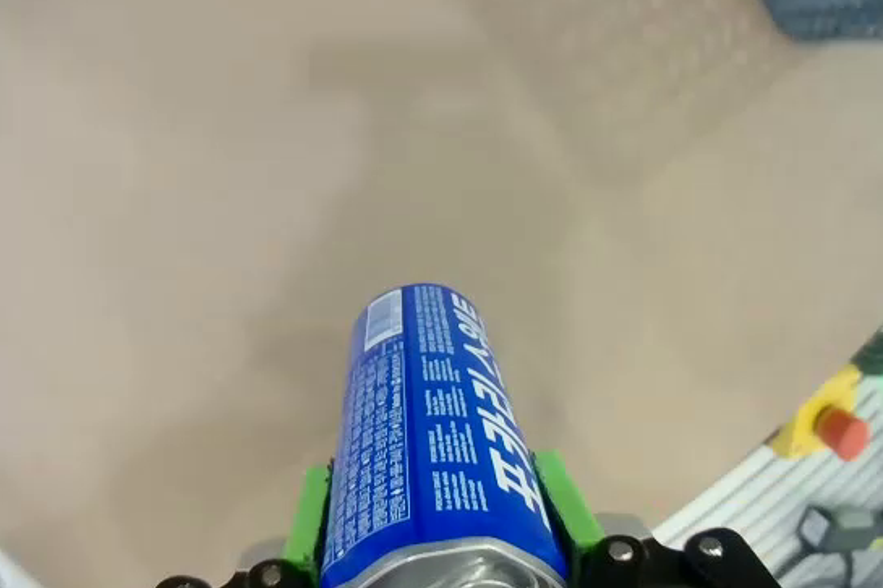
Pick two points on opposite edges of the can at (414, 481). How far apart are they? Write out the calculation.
True span ≈ 4.4 cm
Endpoints: (332, 484), (537, 479)
Span in the image = √((537 − 332)² + (484 − 479)²) = 205 px
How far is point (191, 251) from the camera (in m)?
0.247
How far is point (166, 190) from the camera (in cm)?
23.8
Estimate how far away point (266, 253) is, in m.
0.251
